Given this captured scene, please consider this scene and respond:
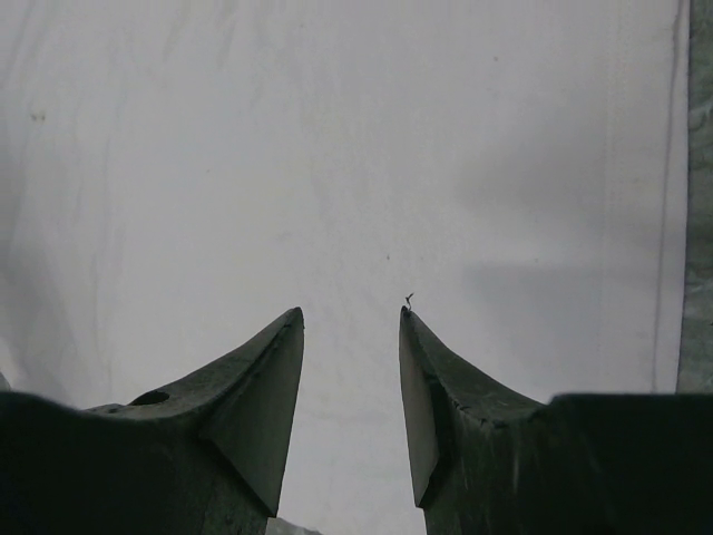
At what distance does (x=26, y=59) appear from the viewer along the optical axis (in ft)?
1.11

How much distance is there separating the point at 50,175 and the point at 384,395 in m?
0.33

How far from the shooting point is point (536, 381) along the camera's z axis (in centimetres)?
21.9

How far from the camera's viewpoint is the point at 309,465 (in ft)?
1.04

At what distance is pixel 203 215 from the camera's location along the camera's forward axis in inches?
11.58

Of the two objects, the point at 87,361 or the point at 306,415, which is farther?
the point at 87,361

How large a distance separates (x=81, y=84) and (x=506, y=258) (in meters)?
0.32

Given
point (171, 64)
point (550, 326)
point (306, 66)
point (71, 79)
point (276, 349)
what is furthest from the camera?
point (71, 79)

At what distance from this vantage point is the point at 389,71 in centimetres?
20.9

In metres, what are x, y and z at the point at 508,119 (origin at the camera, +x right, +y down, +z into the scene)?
(0.063, -0.064, 0.191)

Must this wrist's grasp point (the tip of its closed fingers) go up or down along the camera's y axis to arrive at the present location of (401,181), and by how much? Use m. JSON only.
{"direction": "up", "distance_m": 0.061}

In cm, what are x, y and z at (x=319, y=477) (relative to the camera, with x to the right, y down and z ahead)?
(-3.3, 15.3, 31.4)

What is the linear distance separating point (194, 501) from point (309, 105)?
0.21 metres

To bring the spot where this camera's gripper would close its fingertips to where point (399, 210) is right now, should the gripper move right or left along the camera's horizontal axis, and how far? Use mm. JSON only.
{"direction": "right", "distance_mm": 23}

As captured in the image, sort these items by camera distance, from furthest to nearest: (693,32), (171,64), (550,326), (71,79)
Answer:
(71,79), (171,64), (550,326), (693,32)

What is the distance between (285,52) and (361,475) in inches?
10.41

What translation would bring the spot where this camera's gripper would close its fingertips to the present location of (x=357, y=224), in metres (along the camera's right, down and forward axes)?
(0.001, -0.041, 0.092)

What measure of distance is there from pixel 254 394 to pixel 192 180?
236mm

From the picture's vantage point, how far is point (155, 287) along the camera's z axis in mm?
341

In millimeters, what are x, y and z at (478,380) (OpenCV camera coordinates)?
(23, 23, 87)

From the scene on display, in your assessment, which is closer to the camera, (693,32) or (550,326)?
(693,32)

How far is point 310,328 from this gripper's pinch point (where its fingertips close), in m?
0.13

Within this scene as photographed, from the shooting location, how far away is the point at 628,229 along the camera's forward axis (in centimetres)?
18.1

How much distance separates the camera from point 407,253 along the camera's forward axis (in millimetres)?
232

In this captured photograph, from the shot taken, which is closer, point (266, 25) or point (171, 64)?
point (266, 25)

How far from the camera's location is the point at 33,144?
1.196 ft

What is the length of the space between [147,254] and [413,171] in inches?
8.92
